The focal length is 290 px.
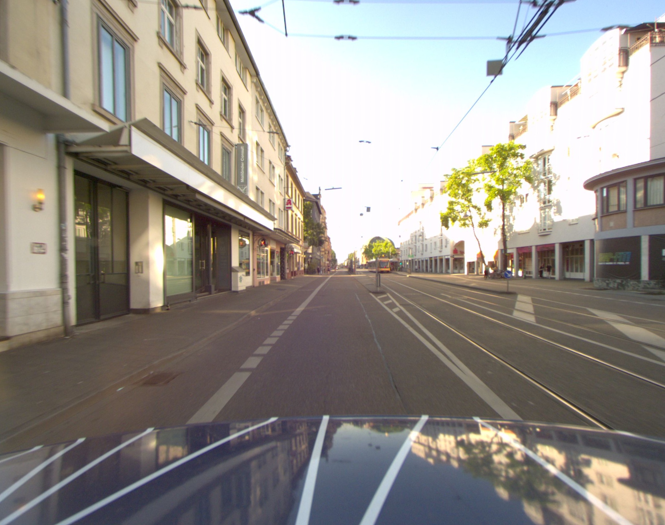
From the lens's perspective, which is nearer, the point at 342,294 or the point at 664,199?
the point at 664,199

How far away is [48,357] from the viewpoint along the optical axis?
495 centimetres

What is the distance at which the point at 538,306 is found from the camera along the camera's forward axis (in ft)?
59.4

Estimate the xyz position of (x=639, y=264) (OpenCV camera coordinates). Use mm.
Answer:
(16083, 123, 15743)

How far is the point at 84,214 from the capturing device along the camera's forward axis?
6948mm

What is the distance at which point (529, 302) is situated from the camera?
21441 millimetres

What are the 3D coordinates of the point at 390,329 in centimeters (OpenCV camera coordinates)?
(200, 237, 1026)

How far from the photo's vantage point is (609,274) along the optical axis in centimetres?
1703

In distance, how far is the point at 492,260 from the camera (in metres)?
39.5

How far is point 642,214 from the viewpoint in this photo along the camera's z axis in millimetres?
15838

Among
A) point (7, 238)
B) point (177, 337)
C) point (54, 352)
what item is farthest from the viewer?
point (177, 337)

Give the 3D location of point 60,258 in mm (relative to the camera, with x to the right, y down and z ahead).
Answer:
(-5324, -78, 5604)

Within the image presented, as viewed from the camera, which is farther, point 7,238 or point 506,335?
point 506,335

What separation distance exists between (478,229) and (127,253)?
148ft

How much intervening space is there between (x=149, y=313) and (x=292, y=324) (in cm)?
413

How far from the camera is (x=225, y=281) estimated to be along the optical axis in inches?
568

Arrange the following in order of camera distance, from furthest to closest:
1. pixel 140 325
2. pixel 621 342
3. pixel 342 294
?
pixel 342 294 > pixel 621 342 > pixel 140 325

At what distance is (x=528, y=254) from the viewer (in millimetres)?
32096

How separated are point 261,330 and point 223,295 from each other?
701cm

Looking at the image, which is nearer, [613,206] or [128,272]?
[128,272]

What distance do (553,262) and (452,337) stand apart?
26109 millimetres

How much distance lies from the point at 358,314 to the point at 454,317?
4331 millimetres

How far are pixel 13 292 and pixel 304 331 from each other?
219 inches
